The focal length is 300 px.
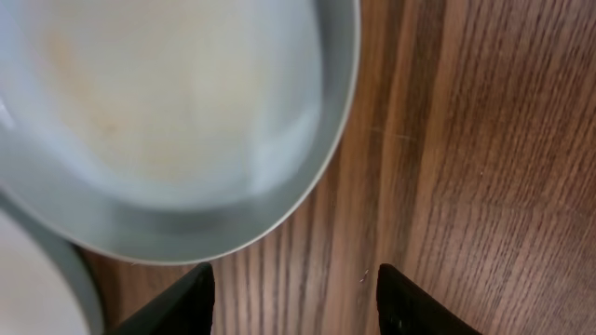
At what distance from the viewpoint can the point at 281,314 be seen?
16.1 cm

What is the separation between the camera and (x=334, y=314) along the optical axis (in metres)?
0.154

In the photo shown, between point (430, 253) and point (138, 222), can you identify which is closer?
point (430, 253)

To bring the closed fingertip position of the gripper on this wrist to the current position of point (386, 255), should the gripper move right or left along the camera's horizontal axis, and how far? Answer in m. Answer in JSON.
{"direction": "right", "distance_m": 0.042}

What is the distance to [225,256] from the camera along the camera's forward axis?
15.7 cm

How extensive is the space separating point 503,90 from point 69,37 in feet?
0.608

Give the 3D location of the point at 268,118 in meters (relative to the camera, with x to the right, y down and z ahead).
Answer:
(-0.012, -0.021, 0.131)

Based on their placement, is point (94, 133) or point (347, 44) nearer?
point (347, 44)

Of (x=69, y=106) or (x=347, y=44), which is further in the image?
(x=69, y=106)

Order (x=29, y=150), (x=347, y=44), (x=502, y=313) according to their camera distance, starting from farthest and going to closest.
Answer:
(x=29, y=150) → (x=502, y=313) → (x=347, y=44)

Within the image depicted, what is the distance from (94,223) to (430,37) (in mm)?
180

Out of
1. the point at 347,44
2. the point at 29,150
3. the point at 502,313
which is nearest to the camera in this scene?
the point at 347,44

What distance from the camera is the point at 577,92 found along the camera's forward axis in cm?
10.5

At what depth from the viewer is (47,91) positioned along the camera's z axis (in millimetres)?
148

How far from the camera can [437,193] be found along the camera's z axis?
12.5cm

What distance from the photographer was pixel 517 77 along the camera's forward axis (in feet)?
0.352

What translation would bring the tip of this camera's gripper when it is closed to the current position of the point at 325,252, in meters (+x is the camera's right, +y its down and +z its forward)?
(0.015, 0.006, 0.050)

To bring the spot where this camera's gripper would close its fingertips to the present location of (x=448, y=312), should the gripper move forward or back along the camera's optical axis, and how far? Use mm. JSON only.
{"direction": "back", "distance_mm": 31}

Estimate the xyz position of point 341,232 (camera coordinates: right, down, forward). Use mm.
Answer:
(21, 30, 140)

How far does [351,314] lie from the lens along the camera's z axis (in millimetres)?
152

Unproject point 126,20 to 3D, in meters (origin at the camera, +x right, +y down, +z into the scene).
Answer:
(-0.074, -0.064, 0.131)

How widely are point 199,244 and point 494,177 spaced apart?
0.442 feet

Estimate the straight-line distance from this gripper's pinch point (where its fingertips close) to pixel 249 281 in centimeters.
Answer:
7.3

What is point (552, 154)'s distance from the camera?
11.3cm

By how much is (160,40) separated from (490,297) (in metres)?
0.185

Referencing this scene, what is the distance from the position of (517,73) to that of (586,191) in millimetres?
54

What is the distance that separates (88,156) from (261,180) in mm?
93
